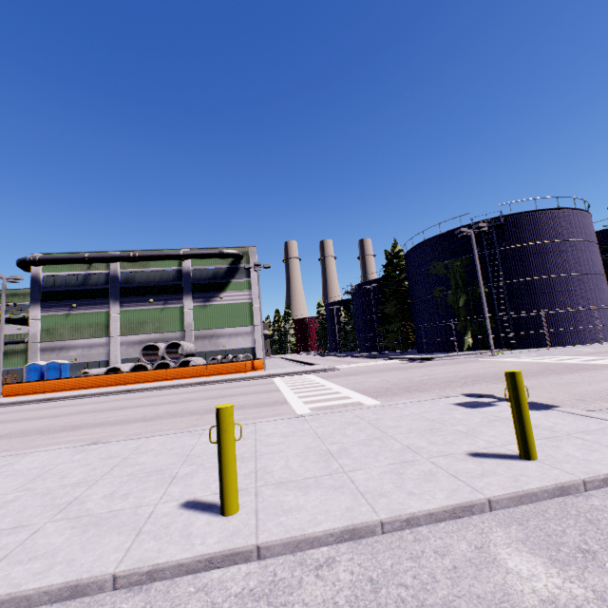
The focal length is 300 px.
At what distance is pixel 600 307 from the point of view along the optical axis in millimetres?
26812

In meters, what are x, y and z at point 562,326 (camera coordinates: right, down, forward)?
(22.09, 1.90, 25.94)

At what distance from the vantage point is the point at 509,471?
3.88 metres

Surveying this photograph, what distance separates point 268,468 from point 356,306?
2035 inches

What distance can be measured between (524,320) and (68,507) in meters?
31.9

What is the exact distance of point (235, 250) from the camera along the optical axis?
121ft

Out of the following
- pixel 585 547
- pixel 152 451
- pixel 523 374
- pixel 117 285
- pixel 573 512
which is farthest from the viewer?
pixel 117 285

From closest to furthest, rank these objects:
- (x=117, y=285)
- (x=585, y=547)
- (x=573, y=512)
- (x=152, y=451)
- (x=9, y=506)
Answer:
1. (x=585, y=547)
2. (x=573, y=512)
3. (x=9, y=506)
4. (x=152, y=451)
5. (x=117, y=285)

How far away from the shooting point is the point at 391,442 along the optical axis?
539cm

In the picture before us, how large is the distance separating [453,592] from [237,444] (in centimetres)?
458

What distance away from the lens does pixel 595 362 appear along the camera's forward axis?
1511cm

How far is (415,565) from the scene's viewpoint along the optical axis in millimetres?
2627

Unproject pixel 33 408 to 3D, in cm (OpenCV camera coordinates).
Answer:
(-1548, 601, 1741)

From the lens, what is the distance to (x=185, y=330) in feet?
117

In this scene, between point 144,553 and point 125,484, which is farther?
point 125,484

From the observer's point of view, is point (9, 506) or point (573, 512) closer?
point (573, 512)

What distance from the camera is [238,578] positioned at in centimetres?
267

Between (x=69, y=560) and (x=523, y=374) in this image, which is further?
(x=523, y=374)

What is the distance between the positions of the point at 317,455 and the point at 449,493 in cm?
218

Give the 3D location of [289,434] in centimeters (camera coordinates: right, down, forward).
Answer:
(-31, 278, 646)

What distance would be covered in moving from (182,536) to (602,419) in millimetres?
7122

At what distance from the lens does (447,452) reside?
468 centimetres

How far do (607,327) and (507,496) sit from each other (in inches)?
1327
